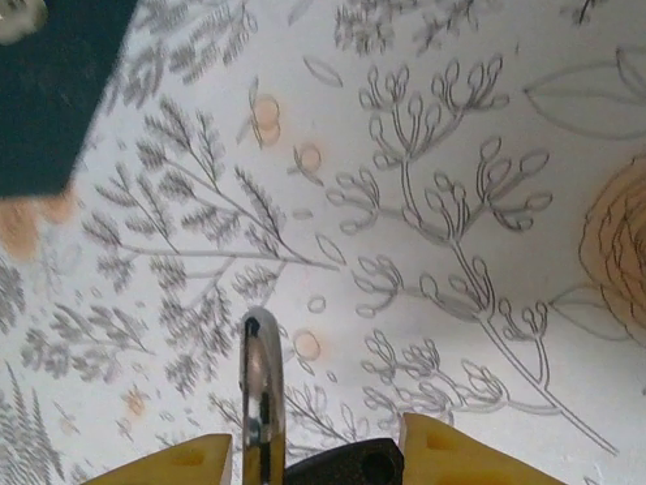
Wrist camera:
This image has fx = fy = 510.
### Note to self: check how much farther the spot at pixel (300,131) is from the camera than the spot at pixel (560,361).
about 2.9 centimeters

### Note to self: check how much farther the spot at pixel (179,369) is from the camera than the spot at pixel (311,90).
about 4.6 centimeters

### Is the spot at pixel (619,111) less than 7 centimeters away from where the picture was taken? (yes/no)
no

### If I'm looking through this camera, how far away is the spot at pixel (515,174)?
about 11.5 centimeters

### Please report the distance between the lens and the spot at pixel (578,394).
about 11.3 centimeters

